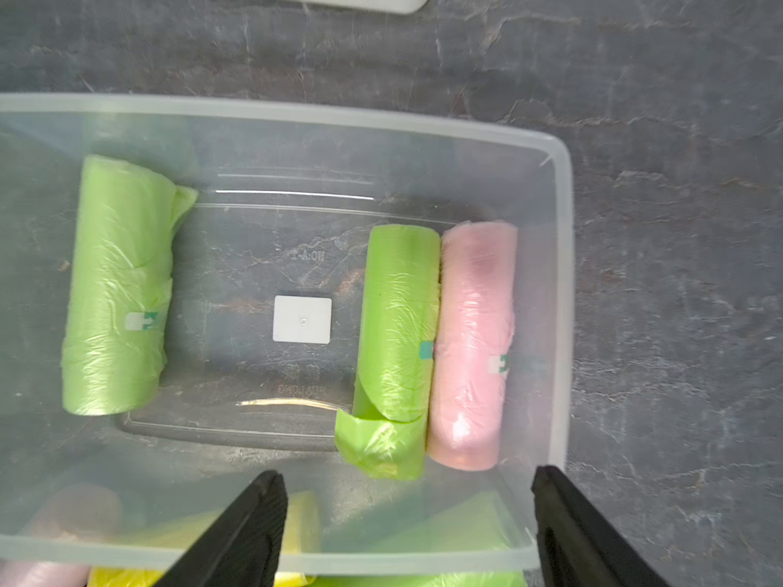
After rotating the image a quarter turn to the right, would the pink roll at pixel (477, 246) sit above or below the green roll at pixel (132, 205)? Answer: Below.
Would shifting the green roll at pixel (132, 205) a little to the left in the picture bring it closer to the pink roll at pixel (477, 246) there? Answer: No.
